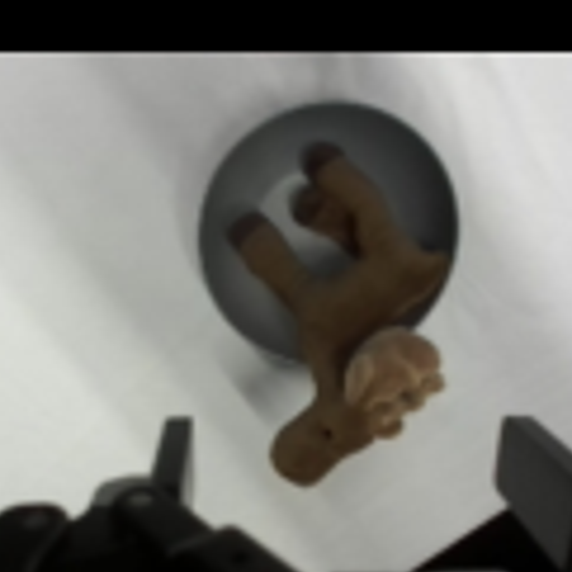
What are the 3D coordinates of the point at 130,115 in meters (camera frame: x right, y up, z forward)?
(-0.117, 0.126, 0.437)

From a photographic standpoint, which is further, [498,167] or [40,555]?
[498,167]

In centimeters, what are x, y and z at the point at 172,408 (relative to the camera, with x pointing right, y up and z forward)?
(-9.6, -10.4, 47.2)

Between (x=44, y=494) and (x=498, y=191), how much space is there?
0.454m

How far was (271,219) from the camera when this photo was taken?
1.465 ft

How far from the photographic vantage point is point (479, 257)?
1.524 ft

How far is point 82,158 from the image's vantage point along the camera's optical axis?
44.0 cm

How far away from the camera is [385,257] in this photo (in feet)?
1.185

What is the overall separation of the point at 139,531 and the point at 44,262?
1.308 ft

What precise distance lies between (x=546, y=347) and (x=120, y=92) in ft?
1.271

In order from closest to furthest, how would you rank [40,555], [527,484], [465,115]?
[40,555] → [527,484] → [465,115]

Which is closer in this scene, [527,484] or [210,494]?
[527,484]

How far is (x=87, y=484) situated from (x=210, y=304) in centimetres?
19.7

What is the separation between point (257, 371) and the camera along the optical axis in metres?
0.470

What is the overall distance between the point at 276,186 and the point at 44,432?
0.284 metres

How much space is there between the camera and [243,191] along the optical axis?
0.422 metres

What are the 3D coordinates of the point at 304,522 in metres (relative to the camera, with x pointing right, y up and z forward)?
(0.017, -0.211, 0.491)

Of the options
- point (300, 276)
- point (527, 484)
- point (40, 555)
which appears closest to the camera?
point (40, 555)

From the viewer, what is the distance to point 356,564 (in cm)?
50.0

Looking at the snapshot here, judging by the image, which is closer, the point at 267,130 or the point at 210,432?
the point at 267,130

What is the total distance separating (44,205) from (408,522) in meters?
0.406

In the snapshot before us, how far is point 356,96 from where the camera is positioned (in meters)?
0.443

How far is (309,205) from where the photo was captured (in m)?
0.429
